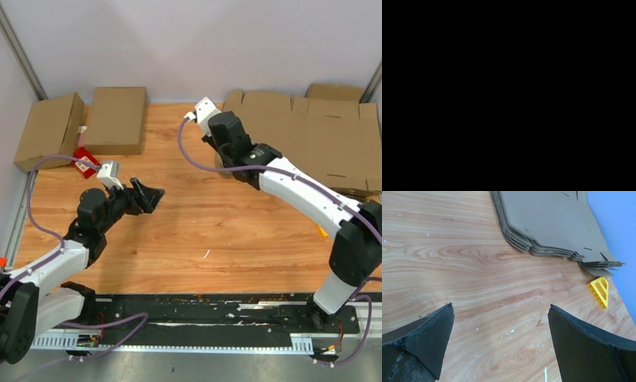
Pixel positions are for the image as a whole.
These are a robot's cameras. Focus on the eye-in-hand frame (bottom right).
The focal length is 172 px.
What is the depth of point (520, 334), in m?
0.317
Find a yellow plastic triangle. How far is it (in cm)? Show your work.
Location: (599, 291)
Edge pixels: (594, 280), (608, 300)
Span in the image = sqrt((608 - 594)^2 + (300 - 280)^2) = 24 px
Physical span ≈ 8.1 cm
Distance = focal length * physical span / span in the image = 172 * 8.1 / 24 = 58.1 cm
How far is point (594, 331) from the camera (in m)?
0.090
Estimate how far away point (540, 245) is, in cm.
41.1
